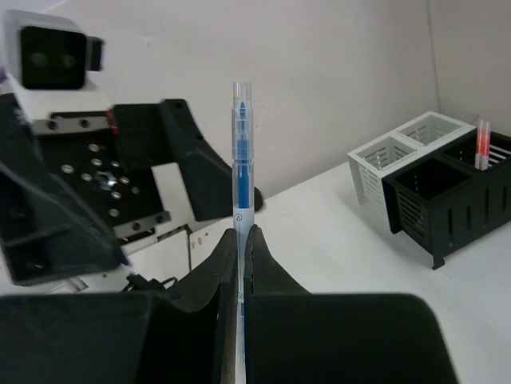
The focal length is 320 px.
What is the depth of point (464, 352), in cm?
39.1
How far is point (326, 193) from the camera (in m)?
0.737
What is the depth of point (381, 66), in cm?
74.5
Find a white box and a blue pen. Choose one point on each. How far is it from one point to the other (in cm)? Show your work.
White box: pixel (428, 132), depth ≈ 60.2 cm
Blue pen: pixel (242, 104), depth ≈ 13.8 cm
Offset across the image ≈ 34.5 cm
Depth offset = 60.2 − 13.8 = 46.4 cm
Total distance = √(offset across the image² + depth offset²) = √(34.5² + 46.4²) = 57.8 cm
